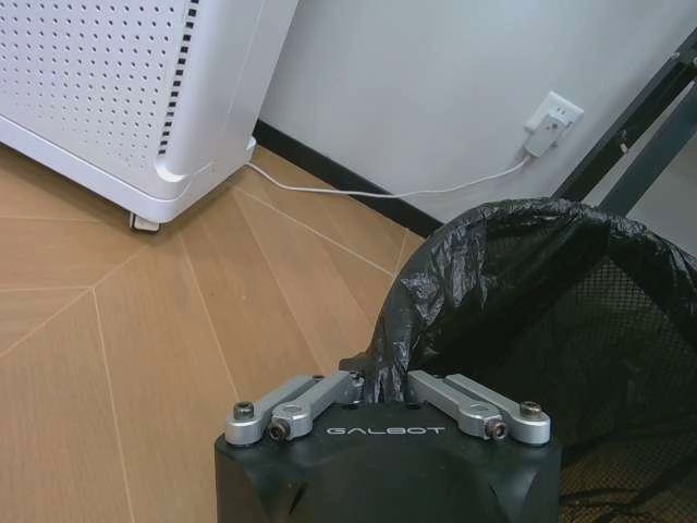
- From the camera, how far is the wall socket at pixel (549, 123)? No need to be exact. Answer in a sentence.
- Seen from the camera, the wall socket at pixel (549, 123) lies at a depth of 88 cm.
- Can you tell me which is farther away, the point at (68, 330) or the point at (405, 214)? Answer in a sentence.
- Of the point at (68, 330) and the point at (405, 214), the more distant from the viewpoint is the point at (405, 214).
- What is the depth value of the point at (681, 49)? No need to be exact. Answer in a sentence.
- The point at (681, 49) lies at roughly 69 cm from the camera.
